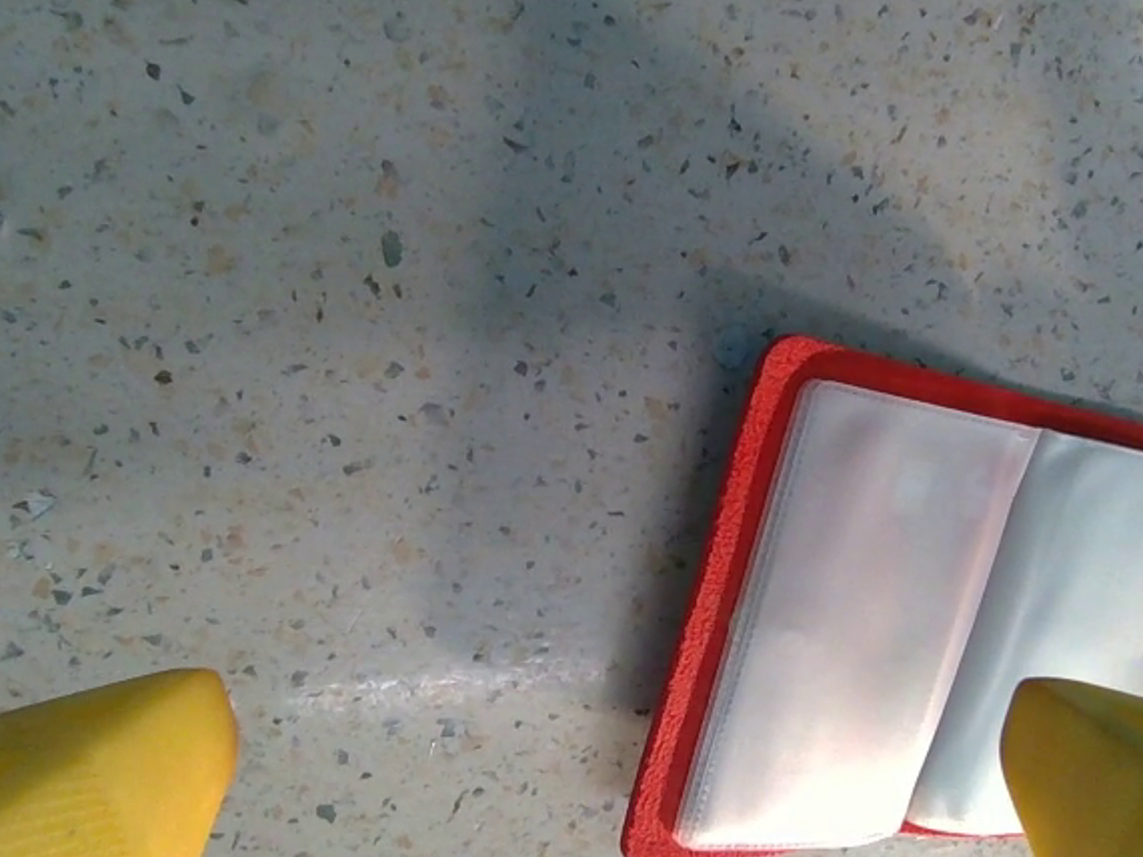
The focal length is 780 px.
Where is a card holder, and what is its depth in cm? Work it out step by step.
Pixel: (895, 487)
Endpoints: (793, 845), (921, 403)
Size in pixels = sqrt((921 - 793)**2 + (845 - 403)**2) = 460 px
Real size ~ 9.7 cm
Distance from the camera = focal length * real size / size in pixels = 780 * 9.7 / 460 = 16.4 cm
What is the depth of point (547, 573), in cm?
14.8
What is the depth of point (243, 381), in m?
0.126
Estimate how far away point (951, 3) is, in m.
0.145
